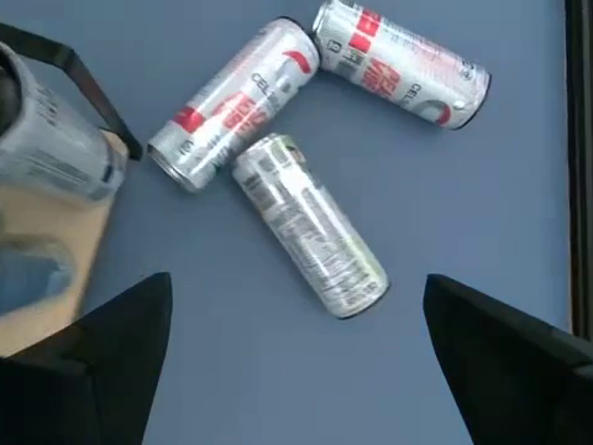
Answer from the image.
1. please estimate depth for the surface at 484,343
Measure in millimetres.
83 mm
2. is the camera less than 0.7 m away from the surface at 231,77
yes
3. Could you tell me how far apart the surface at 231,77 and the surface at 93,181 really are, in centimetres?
13.5 cm
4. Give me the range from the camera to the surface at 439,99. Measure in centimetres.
34.4 cm
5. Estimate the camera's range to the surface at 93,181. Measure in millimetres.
234 mm
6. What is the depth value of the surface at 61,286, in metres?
0.268 m
